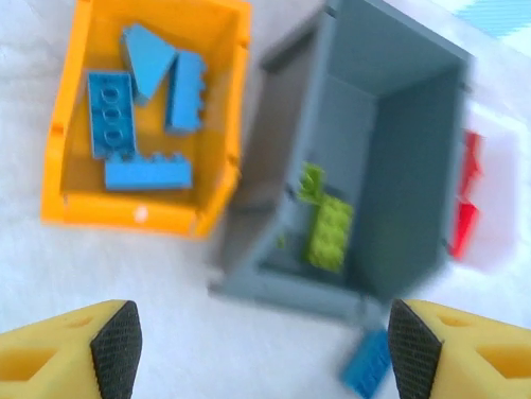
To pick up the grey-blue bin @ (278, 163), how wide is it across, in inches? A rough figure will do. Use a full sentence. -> The real-world width of the grey-blue bin @ (278, 163) is close to 7 in.
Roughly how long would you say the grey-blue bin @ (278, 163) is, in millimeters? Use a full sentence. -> Measured along its longest side, the grey-blue bin @ (278, 163) is about 253 mm.
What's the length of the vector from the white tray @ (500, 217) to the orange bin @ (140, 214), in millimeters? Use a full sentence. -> The straight-line distance between the white tray @ (500, 217) and the orange bin @ (140, 214) is 367 mm.
